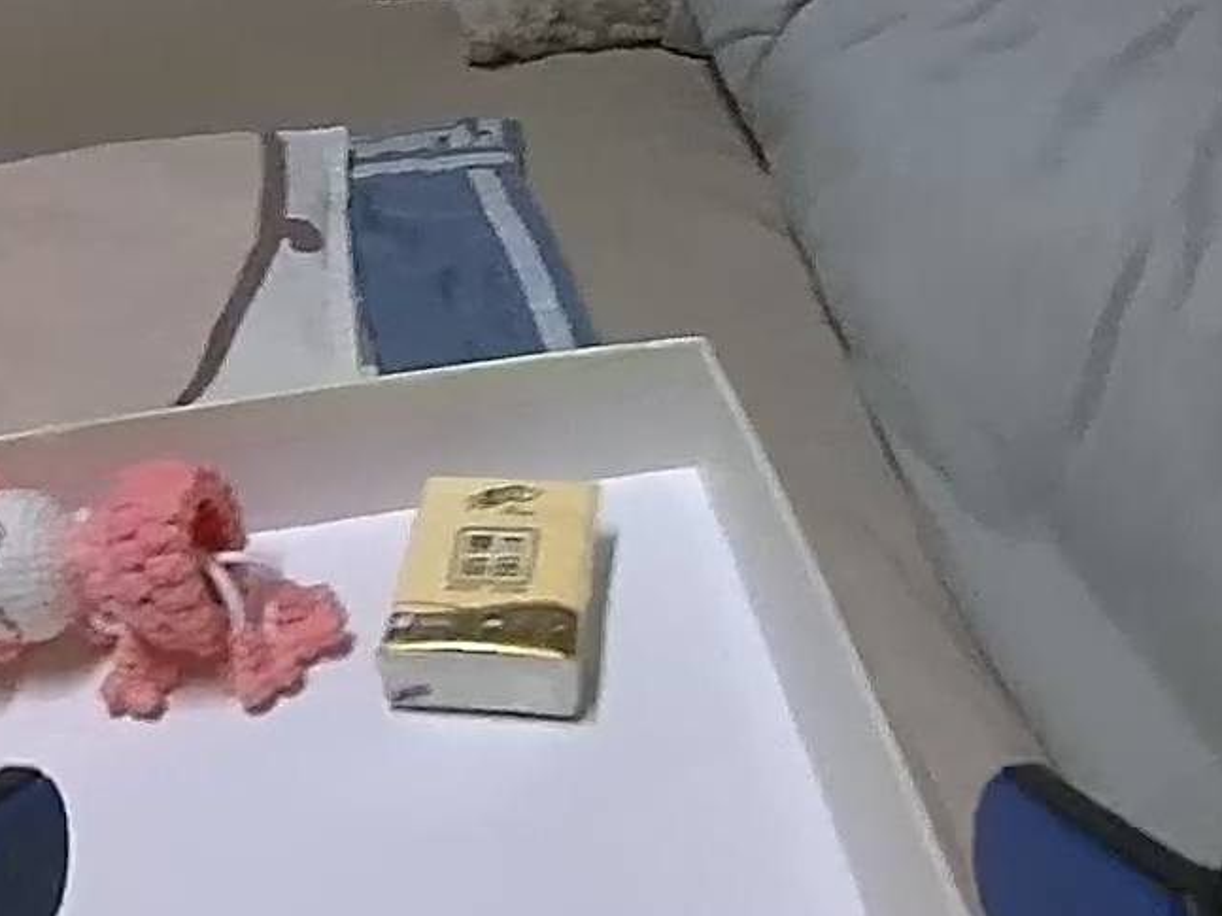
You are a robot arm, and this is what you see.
The translation of the yellow tissue pack at (495,605) that puts it where the pink crocheted bunny at (70,586) is, in camera coordinates, is 119 millimetres left, 3 millimetres up and 2 millimetres forward.
Which way the pink crocheted bunny moves to reach the shallow white box tray at (661,884), left or right in the image: right.
Toward the pink crocheted bunny, the shallow white box tray at (661,884) must move in the image in this vertical direction: up.
